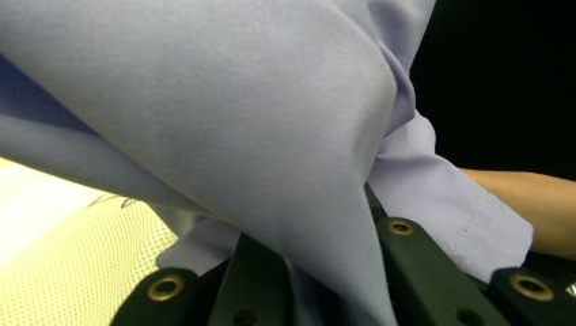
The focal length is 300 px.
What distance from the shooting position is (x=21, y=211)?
13.56 inches

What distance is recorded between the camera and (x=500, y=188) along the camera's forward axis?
0.31 meters

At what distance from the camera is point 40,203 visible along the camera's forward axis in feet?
1.17

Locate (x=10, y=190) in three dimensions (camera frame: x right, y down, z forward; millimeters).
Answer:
(-346, 34, 364)

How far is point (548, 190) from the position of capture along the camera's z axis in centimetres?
31.9

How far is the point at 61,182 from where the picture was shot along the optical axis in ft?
1.27

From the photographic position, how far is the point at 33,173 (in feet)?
1.29

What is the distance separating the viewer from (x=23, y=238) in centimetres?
31.8

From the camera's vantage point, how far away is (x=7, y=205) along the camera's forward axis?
34.7cm

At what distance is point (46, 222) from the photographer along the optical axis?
33.8 centimetres

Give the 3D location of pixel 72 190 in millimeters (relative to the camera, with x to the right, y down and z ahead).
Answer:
(-280, 36, 380)
